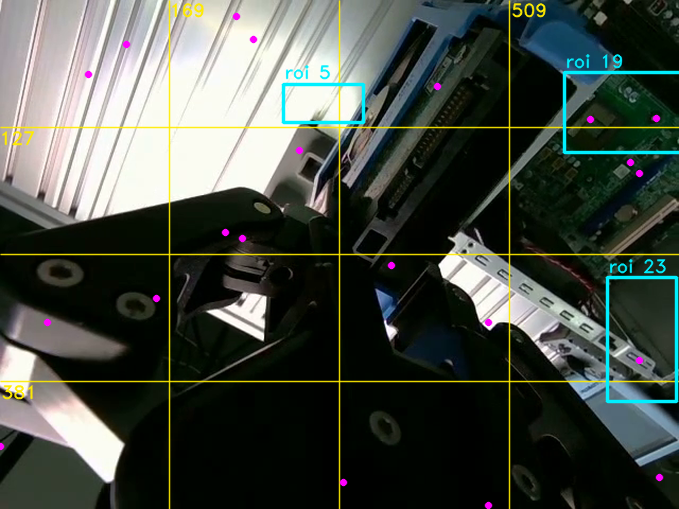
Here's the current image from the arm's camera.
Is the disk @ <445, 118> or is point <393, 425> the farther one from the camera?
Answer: The disk @ <445, 118>.
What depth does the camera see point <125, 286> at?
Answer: 71 millimetres.
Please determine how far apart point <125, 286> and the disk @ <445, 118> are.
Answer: 94 millimetres.
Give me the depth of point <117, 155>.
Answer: 481 millimetres.
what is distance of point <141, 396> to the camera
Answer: 68 millimetres.
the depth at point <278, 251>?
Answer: 110 millimetres.
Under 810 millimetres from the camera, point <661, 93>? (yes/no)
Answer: Yes.
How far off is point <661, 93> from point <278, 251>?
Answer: 440 millimetres.
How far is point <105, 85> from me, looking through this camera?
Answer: 440 millimetres.
